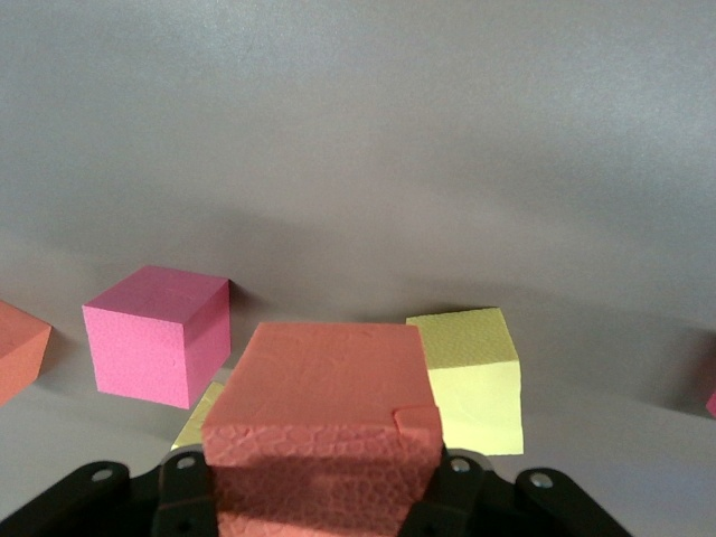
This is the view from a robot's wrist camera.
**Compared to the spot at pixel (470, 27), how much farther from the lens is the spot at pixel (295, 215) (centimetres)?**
5.0

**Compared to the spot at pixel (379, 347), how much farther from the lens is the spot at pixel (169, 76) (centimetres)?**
9.5

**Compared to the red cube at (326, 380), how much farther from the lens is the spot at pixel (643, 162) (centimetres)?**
10.6

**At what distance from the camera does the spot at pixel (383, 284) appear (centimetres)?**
27.5

